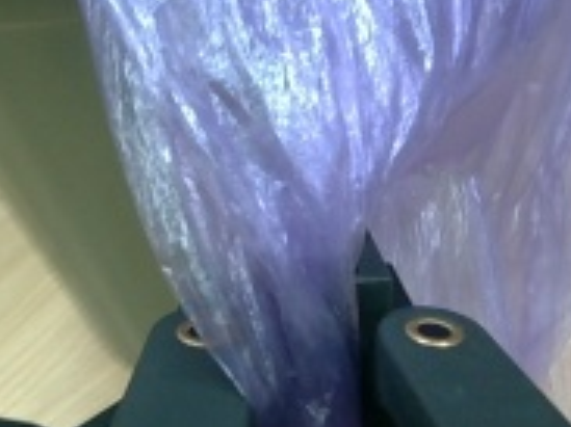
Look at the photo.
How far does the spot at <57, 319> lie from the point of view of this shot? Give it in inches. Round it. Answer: 12
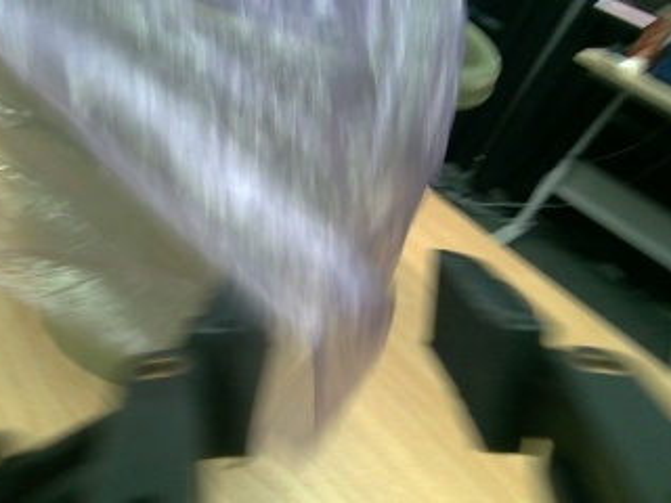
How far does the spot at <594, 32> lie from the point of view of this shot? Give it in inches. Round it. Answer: 68
